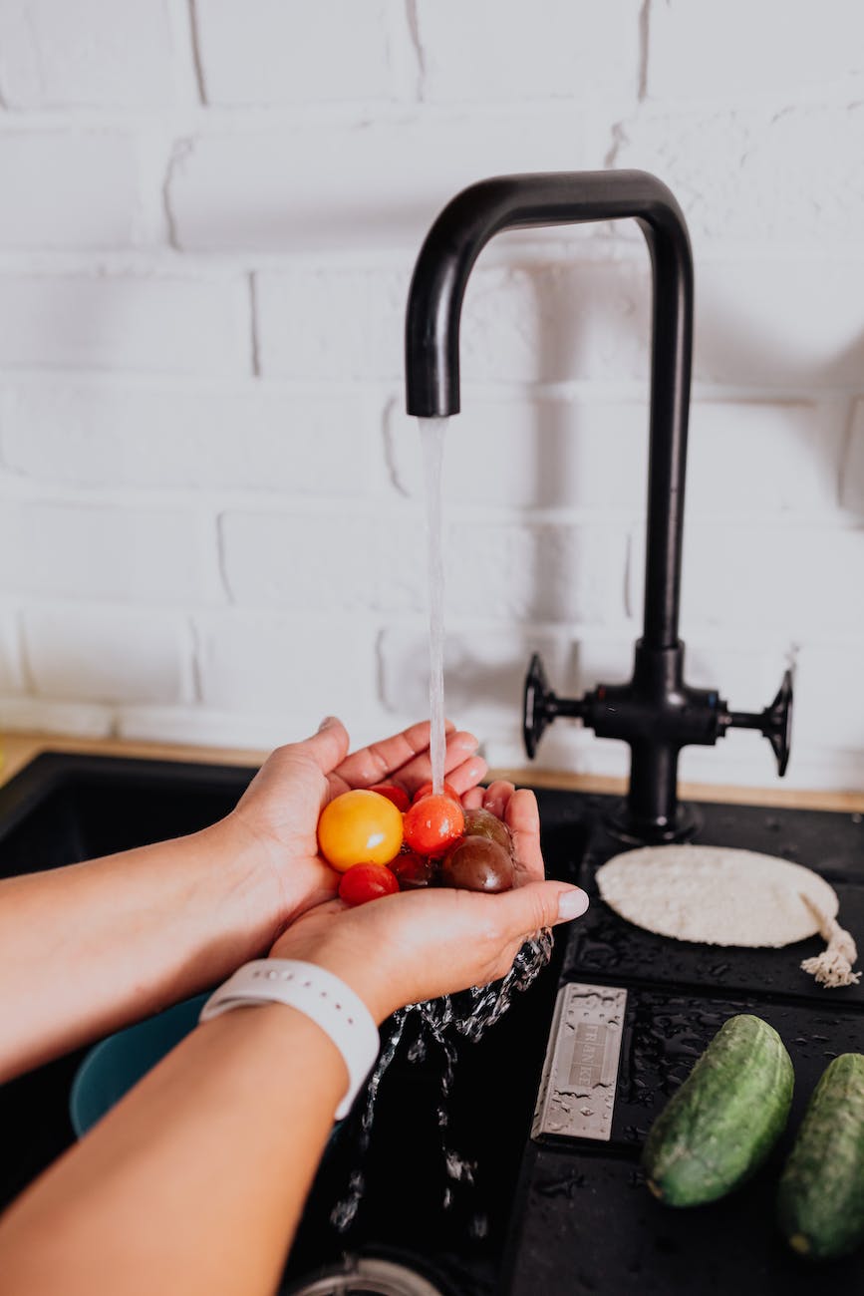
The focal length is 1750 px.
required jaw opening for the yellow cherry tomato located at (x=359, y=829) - 4cm
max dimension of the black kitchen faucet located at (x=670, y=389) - 34cm
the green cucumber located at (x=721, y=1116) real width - 4cm
